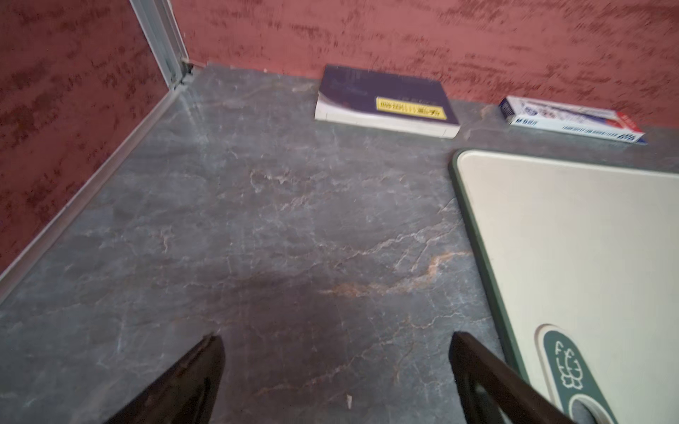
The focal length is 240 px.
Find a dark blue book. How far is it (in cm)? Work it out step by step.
Location: (386, 100)
Opposite edges: (319, 91), (452, 110)
Apparent span = √((452 − 319)² + (110 − 91)²) = 134 px
Actual span ≈ 18.2 cm
Depth = focal length × actual span ÷ apparent span = 240 × 18.2 ÷ 134 = 32.6 cm
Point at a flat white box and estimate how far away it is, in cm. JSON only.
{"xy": [569, 117], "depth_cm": 34.2}
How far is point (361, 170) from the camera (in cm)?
26.3
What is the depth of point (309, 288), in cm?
18.5
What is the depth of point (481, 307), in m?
0.189
